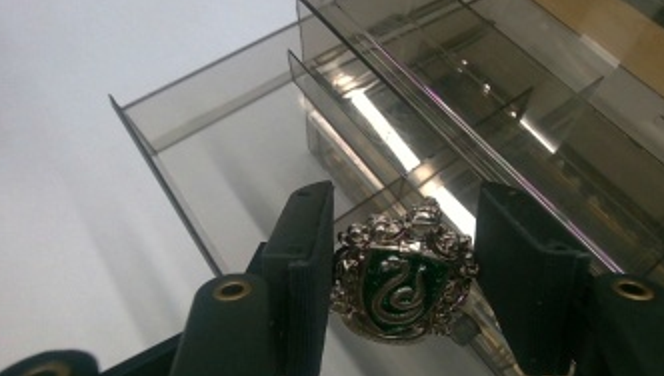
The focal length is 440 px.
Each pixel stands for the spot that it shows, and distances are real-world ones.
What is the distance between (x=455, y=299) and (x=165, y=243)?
177mm

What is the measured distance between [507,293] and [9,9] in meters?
0.378

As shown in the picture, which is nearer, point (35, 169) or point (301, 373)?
point (301, 373)

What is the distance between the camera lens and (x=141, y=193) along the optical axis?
0.243 metres

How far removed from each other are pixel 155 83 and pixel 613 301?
0.932 feet

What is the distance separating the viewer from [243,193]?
0.801ft

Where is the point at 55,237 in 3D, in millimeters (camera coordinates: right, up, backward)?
(-140, -25, -229)

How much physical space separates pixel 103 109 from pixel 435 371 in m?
0.241

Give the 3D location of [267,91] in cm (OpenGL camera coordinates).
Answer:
(-2.7, 4.0, -18.3)

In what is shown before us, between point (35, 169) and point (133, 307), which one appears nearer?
point (133, 307)

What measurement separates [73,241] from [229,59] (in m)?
0.137

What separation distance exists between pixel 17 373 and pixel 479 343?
7.41 inches

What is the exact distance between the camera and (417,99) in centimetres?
14.3

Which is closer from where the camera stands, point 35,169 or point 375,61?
point 375,61

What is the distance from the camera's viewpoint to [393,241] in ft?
0.295

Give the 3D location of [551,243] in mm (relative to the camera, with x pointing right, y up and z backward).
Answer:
(37, -9, -70)

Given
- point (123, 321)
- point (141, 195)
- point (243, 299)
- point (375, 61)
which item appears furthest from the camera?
point (141, 195)

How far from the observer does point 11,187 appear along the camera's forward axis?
0.244 m

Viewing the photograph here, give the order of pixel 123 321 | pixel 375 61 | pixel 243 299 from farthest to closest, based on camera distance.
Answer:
pixel 123 321, pixel 375 61, pixel 243 299

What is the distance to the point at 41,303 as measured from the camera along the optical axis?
0.212m

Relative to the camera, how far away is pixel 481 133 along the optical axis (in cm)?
13.7

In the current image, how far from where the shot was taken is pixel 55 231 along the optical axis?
0.231 meters

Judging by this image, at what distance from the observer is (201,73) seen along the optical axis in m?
0.157
